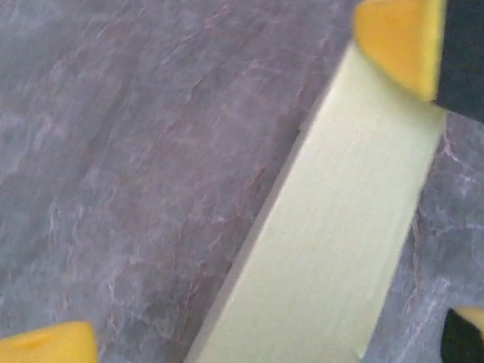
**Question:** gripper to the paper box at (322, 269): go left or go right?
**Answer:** right

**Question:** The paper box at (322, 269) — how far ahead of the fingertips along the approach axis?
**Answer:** about 3.7 cm

